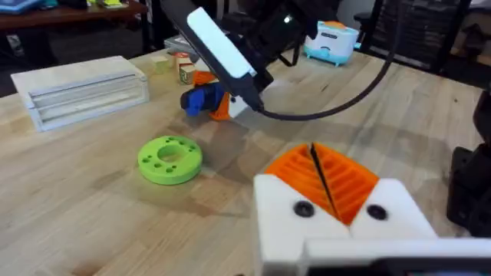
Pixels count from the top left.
Estimate the real-world distance between the screwdriver located at [203, 100] and the white box located at [80, 90]. No need to be exact. Spell it out. -> twenty-one centimetres
The disc — how wide is it in reality? No need to be exact. Spell it out. -> nine centimetres
